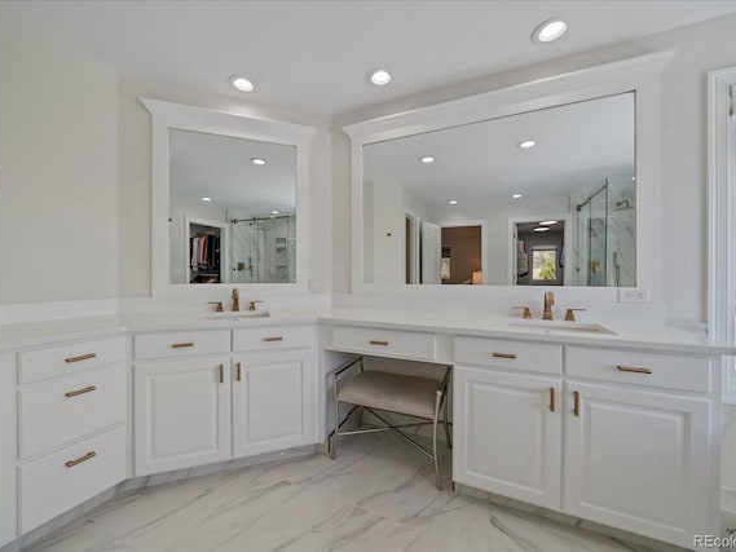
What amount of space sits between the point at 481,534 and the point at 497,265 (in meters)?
1.39

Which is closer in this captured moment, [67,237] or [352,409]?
[67,237]

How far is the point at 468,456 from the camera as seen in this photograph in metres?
1.63

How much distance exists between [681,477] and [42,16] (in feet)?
11.4

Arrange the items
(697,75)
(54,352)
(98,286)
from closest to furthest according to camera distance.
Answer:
(54,352) < (697,75) < (98,286)

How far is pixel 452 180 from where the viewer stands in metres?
2.22

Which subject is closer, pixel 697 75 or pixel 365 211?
pixel 697 75

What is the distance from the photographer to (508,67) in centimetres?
199

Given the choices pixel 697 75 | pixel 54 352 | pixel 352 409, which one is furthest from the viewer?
pixel 352 409

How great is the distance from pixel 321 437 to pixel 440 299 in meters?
1.16

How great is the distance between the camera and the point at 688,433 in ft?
4.12

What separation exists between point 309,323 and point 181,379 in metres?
0.73

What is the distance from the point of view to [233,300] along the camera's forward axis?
227cm

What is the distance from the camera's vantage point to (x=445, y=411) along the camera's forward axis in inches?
85.3

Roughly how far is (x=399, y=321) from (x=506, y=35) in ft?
5.25

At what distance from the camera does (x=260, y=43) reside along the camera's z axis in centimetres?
179

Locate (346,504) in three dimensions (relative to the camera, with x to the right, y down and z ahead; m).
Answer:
(-0.11, 1.14, 1.64)

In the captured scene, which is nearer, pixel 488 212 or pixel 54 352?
pixel 54 352

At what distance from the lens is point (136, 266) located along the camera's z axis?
2.10 metres

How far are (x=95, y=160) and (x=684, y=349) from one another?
303 cm

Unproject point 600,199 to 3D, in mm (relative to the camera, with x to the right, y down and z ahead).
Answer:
(1277, -419, 1834)

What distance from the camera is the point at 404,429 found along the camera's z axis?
2.37 m

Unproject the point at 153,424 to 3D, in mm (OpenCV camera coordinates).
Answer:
(-1115, 772, 1698)
